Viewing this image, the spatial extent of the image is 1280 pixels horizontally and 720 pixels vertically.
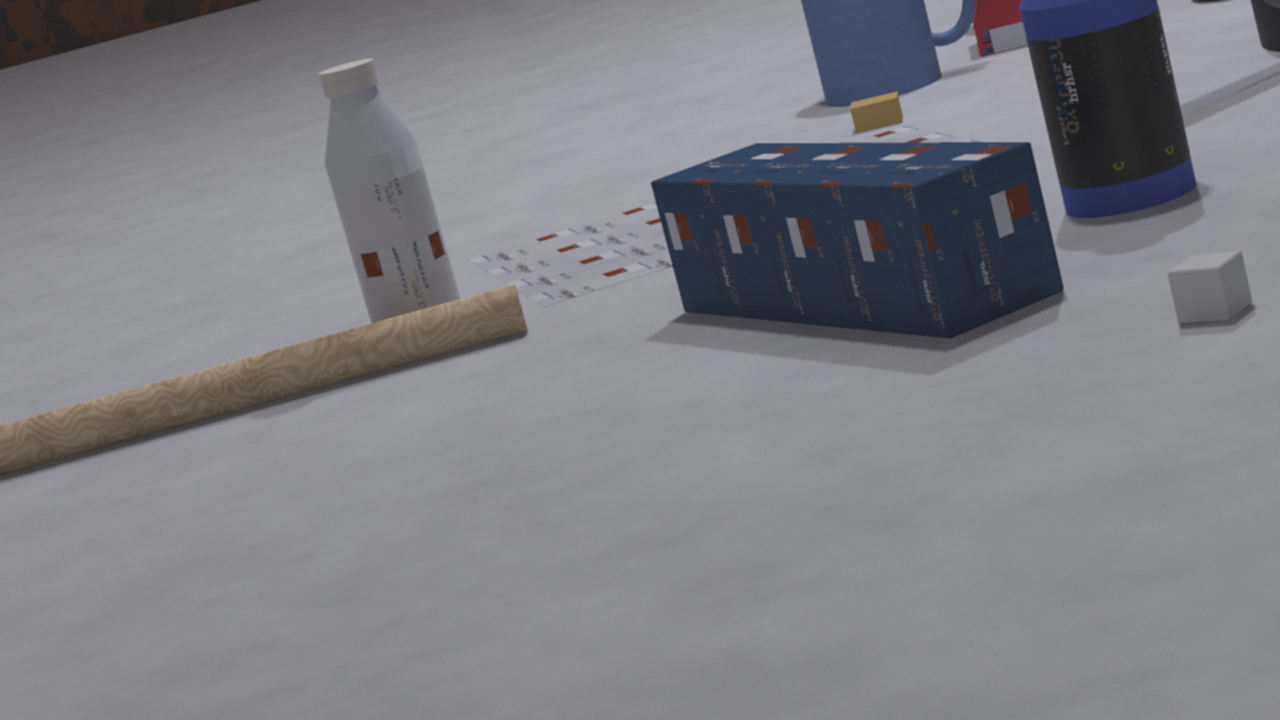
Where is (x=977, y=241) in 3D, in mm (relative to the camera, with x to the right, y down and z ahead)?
(146, -51, 1144)

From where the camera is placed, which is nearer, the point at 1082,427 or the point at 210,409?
the point at 1082,427

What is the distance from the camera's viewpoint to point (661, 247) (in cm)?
151.1

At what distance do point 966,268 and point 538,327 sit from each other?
0.314 metres

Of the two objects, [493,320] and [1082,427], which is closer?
[1082,427]

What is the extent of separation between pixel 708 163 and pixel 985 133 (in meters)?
0.328

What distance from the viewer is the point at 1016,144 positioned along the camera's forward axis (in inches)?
45.53

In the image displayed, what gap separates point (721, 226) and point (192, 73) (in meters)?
2.419

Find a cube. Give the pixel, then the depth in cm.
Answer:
(1210,287), 105.3 cm

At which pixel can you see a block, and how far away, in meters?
(876, 112), 1.710 meters

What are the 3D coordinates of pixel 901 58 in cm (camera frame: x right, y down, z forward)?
(18.0, -20.8, 181.8)

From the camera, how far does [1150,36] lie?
50.23 inches

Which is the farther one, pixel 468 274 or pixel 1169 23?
pixel 1169 23

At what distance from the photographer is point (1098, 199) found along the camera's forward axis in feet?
4.237

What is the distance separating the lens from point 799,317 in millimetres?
1239

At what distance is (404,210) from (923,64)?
1.805ft

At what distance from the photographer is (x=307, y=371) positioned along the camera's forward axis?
136.8 cm

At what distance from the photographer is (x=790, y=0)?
8.393ft

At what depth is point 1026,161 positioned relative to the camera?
115.5 centimetres
